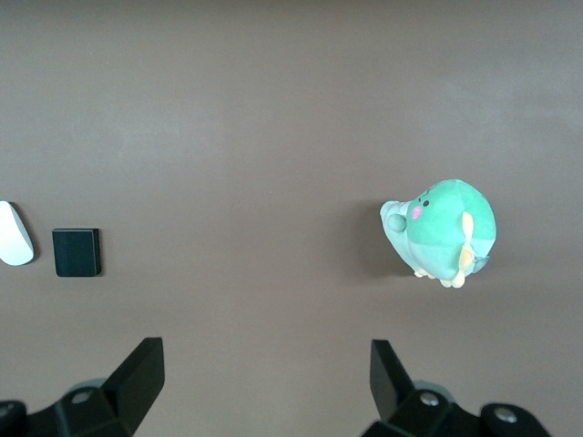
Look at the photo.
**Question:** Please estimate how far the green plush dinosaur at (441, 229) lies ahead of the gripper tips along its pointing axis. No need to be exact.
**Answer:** 25 centimeters

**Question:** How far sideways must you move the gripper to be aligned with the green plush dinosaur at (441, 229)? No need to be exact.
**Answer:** Right: 19 centimeters

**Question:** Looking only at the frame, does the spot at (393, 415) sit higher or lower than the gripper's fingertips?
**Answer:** Lower

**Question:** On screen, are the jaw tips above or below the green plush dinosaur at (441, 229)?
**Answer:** Below

